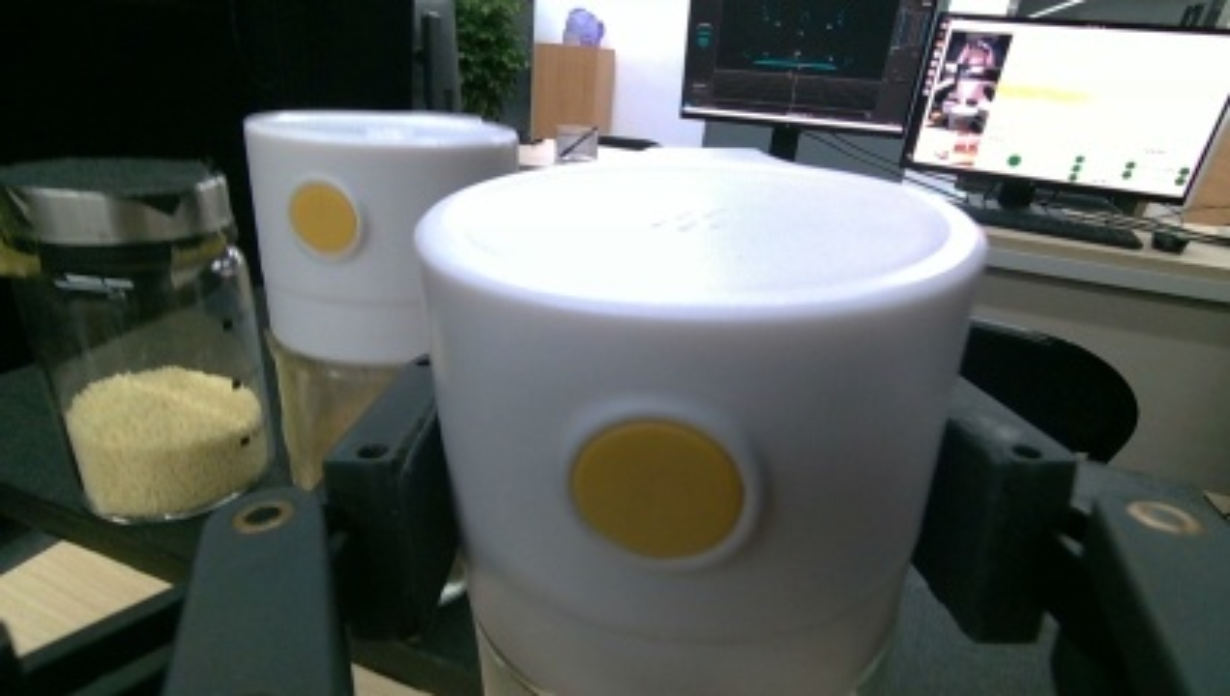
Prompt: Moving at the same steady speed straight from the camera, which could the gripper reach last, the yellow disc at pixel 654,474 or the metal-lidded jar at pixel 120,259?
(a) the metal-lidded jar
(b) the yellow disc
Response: (a)

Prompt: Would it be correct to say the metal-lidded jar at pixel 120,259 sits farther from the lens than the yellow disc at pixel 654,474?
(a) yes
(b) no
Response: (a)

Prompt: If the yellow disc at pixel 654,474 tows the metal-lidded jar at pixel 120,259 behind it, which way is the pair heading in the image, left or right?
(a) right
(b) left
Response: (a)

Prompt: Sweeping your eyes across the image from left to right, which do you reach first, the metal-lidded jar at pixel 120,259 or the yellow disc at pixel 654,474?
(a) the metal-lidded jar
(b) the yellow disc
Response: (a)

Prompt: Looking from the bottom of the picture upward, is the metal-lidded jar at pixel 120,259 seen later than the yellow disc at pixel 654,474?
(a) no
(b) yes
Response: (b)

